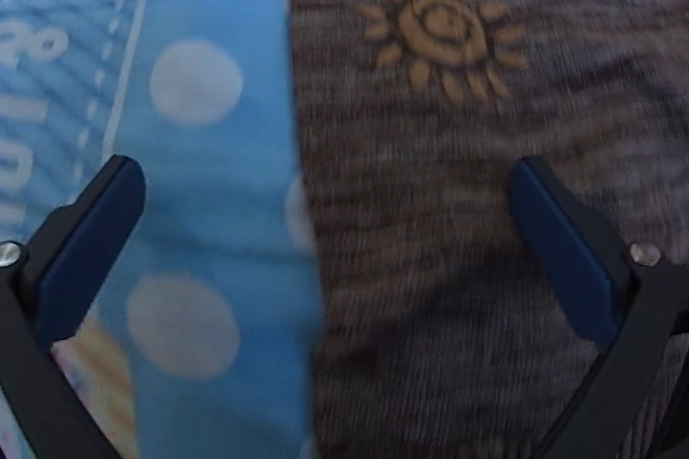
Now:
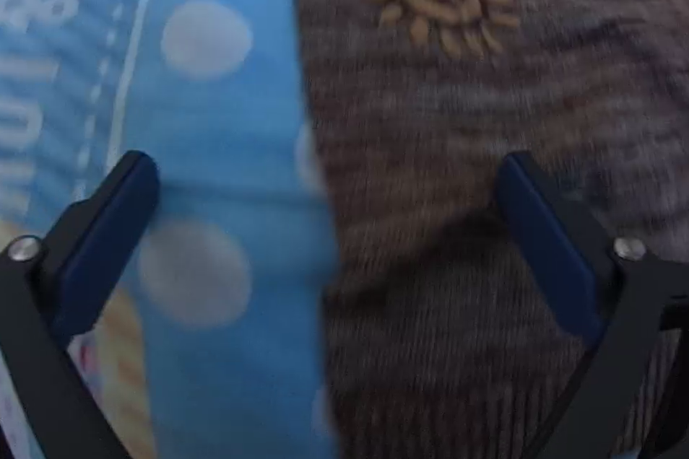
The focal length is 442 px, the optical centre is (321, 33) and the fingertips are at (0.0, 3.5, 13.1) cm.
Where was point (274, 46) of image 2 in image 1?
[265, 91]
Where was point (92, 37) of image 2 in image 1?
[82, 76]
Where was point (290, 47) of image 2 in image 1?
[282, 92]
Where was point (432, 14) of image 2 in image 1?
[433, 54]
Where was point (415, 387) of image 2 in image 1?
[403, 443]
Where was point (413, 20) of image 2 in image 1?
[413, 62]
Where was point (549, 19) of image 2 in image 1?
[559, 55]
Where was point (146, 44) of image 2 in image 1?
[134, 85]
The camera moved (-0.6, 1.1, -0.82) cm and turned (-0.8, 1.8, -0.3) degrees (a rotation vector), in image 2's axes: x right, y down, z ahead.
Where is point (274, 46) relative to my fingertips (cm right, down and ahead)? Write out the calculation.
In image 1: (265, 91)
Lens distortion: small
With the camera's turn undone = (265, 91) rotated by (0.8, -1.8, 0.3) degrees = (251, 85)
Shift in y = 85 - 46 = 39 px
Pixels from centre = 85 - 33 = 52 px
Depth = (focal length · move down - pixels from centre · move ahead) / shift = (442 · 1.1 - 52 · (-0.82)) / 39 = (486.2 - (-42.64)) / 39 = 528.84 / 39 = 13.6 cm
Right of the camera = (x - centre x) · depth / focal length = (274 - 321) · 13.6 / 442 = -1.4 cm
Down from the camera = (y - centre y) · depth / focal length = (46 - 33) · 13.6 / 442 = 0.4 cm
From the fingertips = (right, down, depth) - fingertips = (-1.4, 0.4, 13.6) - (0.0, 3.5, 13.1) = (-1.4, -3.1, 0.5) cm
Between the fingers? no
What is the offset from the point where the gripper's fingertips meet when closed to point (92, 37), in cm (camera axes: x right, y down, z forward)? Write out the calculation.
In image 1: (82, 76)
Lens distortion: too large to triangulate
Estimated depth ≈ 14.0 cm
Right of the camera ≈ -8.0 cm
Down from the camera ≈ 0.1 cm
From the fingertips = (right, down, depth) - fingertips = (-8.0, 0.1, 14.0) - (0.0, 3.5, 13.1) = (-8.0, -3.4, 0.9) cm
Between the fingers? no
